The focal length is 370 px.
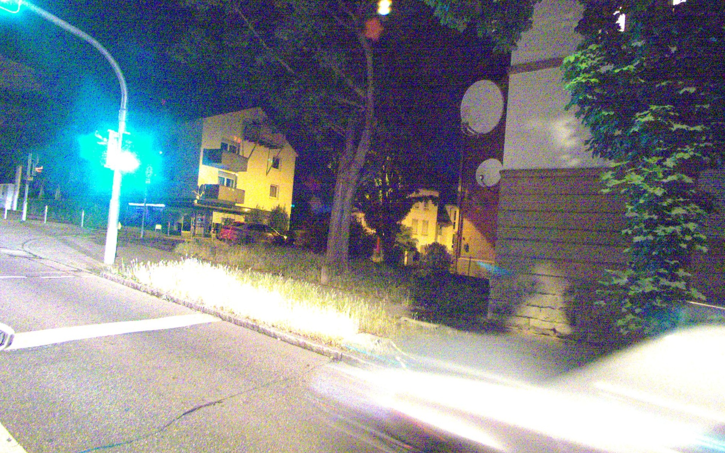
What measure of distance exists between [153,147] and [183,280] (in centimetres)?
3208

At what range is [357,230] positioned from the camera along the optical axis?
21186 mm

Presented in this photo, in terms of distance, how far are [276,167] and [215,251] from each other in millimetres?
25284

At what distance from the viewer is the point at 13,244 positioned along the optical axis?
36.0 ft

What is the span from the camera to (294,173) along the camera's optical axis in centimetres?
3848

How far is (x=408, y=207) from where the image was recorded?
21693mm

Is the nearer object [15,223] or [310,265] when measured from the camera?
[310,265]

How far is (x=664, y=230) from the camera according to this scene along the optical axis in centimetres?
364

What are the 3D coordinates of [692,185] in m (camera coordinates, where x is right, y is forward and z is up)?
(3.37, 3.82, 0.50)

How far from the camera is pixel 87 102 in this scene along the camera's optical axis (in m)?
24.1

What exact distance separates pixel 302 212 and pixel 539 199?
157 ft

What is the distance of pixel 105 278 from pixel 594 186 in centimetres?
958

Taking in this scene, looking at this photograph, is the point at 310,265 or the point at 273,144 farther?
the point at 273,144

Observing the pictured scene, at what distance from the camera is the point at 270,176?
35.6m

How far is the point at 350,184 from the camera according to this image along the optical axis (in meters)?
12.0

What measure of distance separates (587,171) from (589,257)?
145cm

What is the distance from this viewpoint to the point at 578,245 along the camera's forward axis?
6.61m

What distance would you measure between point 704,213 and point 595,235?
3.06 meters

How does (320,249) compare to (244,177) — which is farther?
(244,177)

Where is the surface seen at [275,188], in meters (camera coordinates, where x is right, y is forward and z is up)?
(-8.76, 36.96, 4.60)

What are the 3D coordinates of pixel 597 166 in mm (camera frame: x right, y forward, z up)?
(4114, 6563, 1184)

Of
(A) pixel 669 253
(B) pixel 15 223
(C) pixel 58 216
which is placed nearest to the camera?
(A) pixel 669 253

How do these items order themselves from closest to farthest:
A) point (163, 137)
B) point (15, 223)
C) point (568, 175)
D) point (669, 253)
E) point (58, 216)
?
point (669, 253) < point (568, 175) < point (15, 223) < point (58, 216) < point (163, 137)
